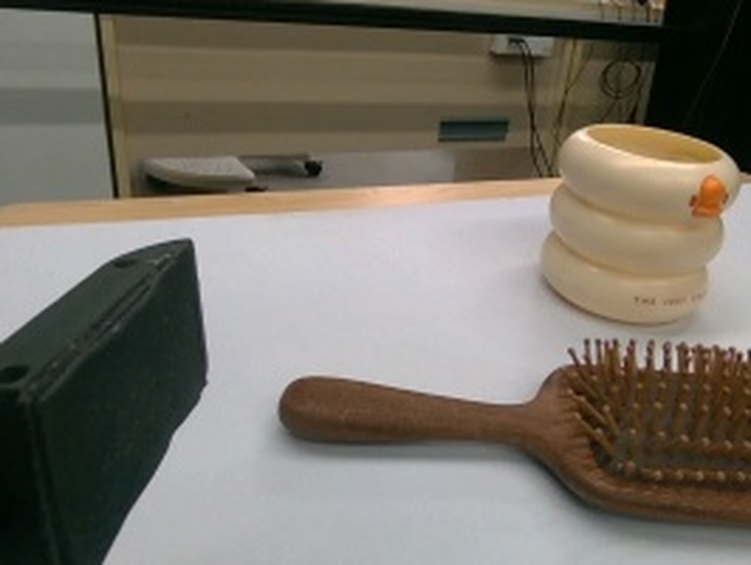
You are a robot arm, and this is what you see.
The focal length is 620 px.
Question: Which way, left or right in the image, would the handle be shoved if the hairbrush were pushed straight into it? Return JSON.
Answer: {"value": "left"}

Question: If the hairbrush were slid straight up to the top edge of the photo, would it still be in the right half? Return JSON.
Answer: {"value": "yes"}

